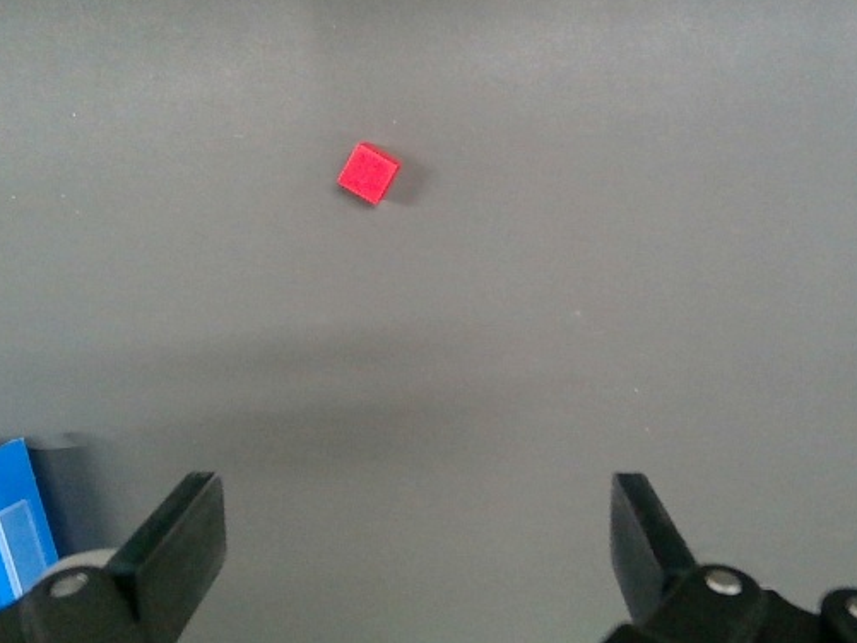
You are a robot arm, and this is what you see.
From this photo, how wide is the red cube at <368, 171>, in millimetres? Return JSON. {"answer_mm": 36}
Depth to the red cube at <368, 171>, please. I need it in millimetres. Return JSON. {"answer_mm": 514}
